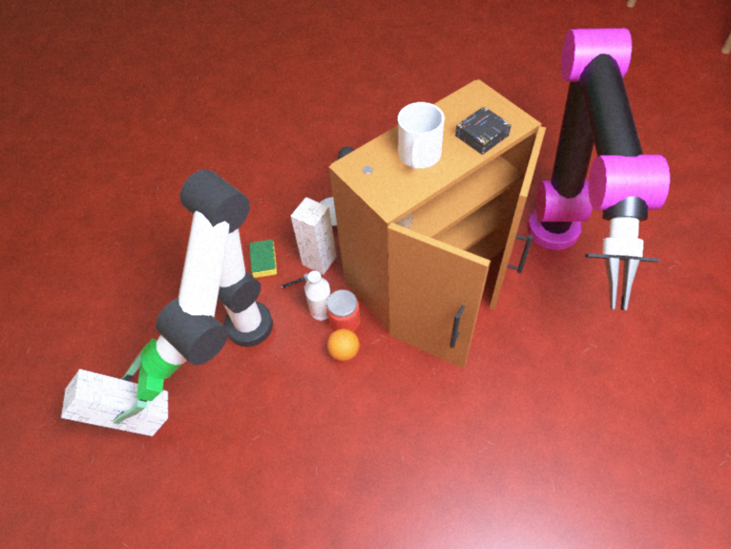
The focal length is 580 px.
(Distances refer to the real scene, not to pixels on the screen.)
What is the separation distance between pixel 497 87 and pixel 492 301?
0.85 metres

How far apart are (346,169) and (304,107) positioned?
843mm

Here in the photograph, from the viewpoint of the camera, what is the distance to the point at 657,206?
3.629 ft

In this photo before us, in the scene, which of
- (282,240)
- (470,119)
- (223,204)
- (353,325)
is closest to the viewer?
(223,204)

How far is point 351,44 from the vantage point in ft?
6.83

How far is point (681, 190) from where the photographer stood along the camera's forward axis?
164.5 centimetres

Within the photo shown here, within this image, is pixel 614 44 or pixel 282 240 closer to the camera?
pixel 614 44

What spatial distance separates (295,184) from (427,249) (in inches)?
30.14

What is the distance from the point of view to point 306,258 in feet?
4.98

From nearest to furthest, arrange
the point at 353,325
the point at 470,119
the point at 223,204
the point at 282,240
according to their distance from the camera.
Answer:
1. the point at 223,204
2. the point at 470,119
3. the point at 353,325
4. the point at 282,240

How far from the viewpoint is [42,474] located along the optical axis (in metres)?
1.28

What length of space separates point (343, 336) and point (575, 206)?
0.66m

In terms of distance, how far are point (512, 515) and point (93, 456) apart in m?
0.92

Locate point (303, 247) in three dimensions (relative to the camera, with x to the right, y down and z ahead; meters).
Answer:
(-0.157, -0.068, 1.480)

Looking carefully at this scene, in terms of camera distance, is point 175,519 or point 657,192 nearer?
point 657,192

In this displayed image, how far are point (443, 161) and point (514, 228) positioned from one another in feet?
0.66

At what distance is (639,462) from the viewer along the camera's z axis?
1239 millimetres

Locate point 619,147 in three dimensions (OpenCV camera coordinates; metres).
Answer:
(0.490, -0.245, 1.116)

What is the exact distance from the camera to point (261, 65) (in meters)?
2.04

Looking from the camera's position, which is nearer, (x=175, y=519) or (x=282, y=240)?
(x=175, y=519)

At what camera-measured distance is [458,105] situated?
1.24m

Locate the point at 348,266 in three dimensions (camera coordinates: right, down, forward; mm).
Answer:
(-41, -19, 1416)

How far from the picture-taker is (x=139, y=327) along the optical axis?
1.48 m
